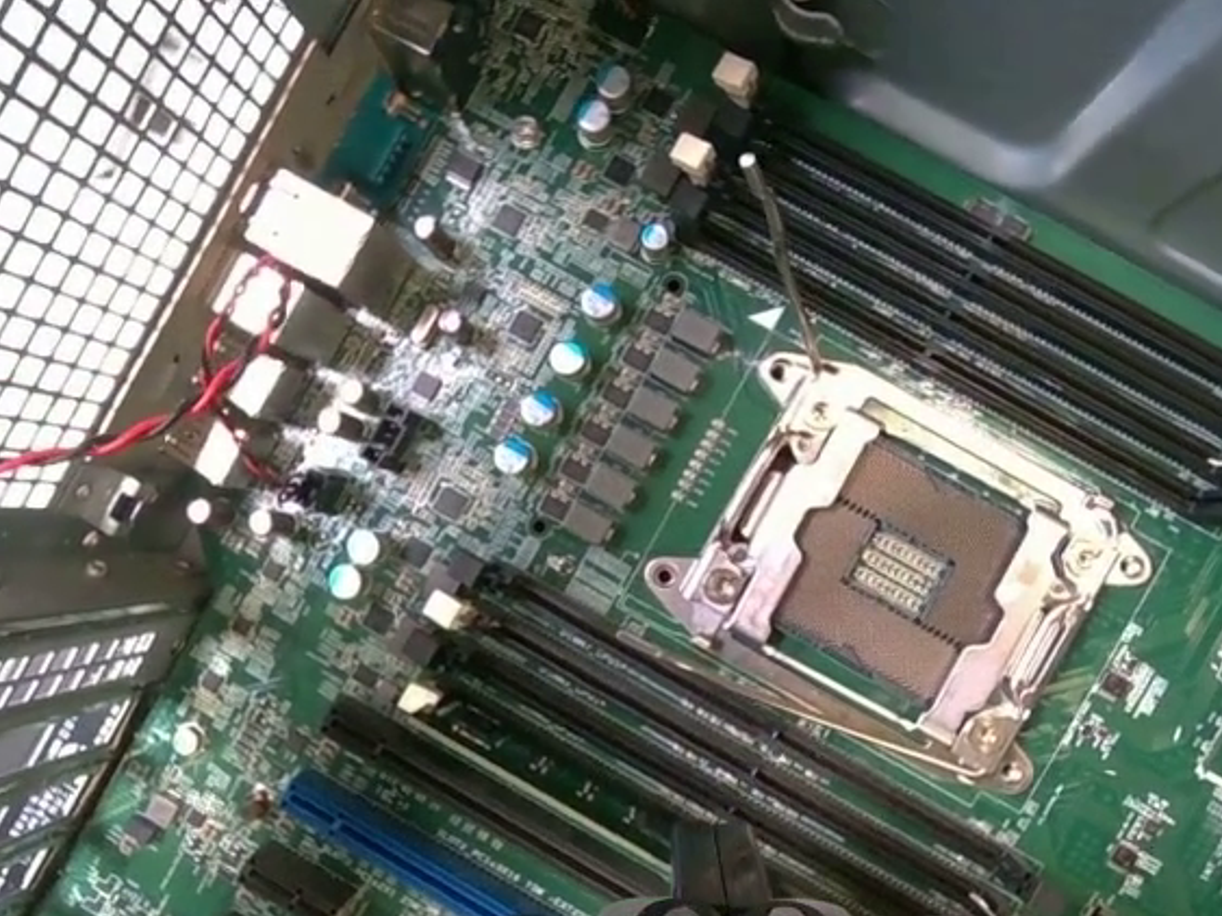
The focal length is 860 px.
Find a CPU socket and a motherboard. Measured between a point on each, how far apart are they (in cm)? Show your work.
CPU socket: at (890, 539), depth ≈ 20.3 cm
Motherboard: at (966, 602), depth ≈ 20.0 cm
Difference in the image plane ≈ 2.3 cm
Depth difference = 20.3 − 20.0 = 0.3 cm
Distance = √(difference in the image plane² + depth difference²) = √(2.3² + 0.3²) = 2.3 cm
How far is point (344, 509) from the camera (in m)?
0.210
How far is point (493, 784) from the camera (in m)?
0.204
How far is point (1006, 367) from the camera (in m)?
0.201
